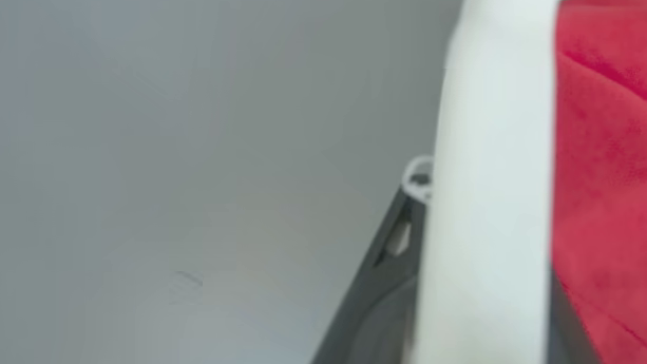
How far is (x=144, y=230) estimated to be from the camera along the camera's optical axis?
193 mm

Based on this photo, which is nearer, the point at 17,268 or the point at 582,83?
the point at 582,83

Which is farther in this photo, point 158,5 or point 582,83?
point 158,5

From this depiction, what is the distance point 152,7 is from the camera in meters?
0.180

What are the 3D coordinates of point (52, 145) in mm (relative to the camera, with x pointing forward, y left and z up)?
(193, 90, 13)

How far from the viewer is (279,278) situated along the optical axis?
0.194m

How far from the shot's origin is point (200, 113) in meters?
0.184

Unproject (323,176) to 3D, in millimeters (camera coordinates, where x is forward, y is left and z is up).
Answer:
(186, 0, 2)

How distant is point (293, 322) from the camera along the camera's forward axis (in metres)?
0.197

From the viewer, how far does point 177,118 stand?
18.5 cm

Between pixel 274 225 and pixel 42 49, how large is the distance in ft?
0.316

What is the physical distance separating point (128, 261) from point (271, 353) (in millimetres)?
60

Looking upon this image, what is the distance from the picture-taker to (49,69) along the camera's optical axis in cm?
19.0

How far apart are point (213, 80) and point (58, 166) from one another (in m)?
0.061

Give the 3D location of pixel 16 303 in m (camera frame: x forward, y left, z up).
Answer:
(0.202, 0.105, -0.042)

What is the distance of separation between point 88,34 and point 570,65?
0.508 feet

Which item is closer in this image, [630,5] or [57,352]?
[630,5]

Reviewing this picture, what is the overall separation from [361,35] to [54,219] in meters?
0.123

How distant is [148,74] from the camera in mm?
183

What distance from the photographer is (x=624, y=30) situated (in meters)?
0.107

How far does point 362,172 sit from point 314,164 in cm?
1.7
